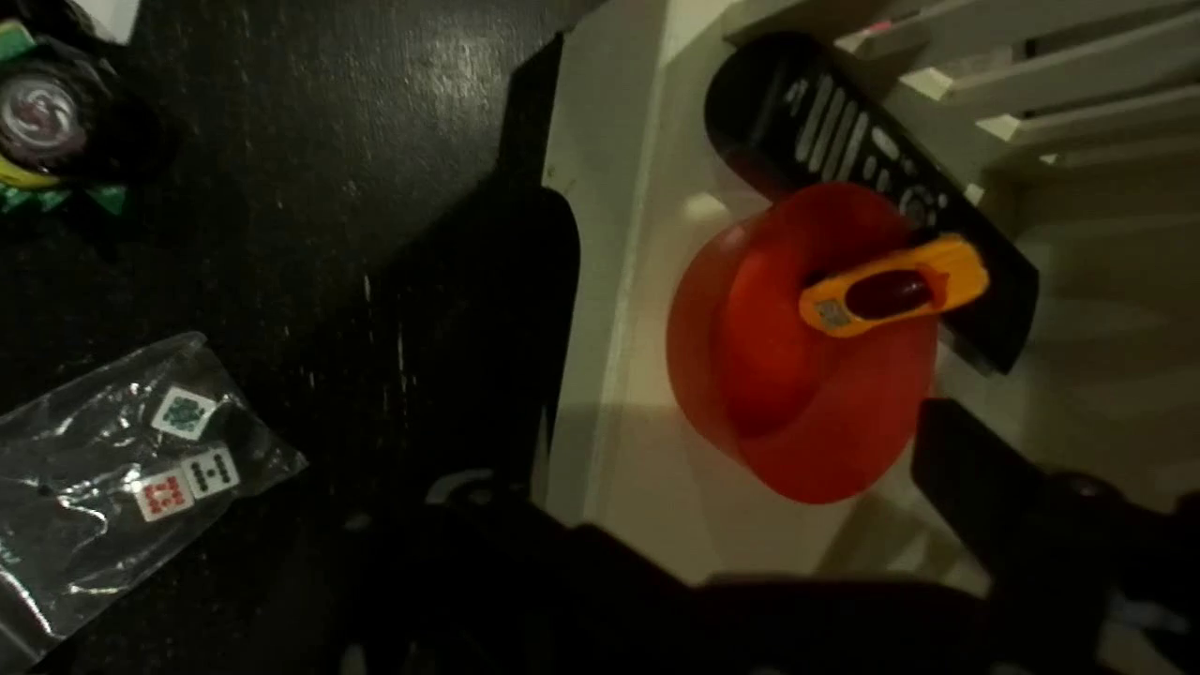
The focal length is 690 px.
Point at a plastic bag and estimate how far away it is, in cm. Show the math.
Position in the image: (188, 451)
Opposite edges: (31, 400), (156, 571)
Span in the image = √((156 - 31)² + (571 - 400)²) = 212 px
Real span ≈ 7.3 cm
Depth = focal length · real span / span in the image = 690 · 7.3 / 212 = 23.8 cm
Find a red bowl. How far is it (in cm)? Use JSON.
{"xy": [807, 422], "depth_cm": 30.0}
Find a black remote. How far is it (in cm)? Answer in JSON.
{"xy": [882, 170], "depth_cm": 28.4}
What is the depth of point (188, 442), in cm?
24.9
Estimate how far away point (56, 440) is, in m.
0.233
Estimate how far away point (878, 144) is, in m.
0.281
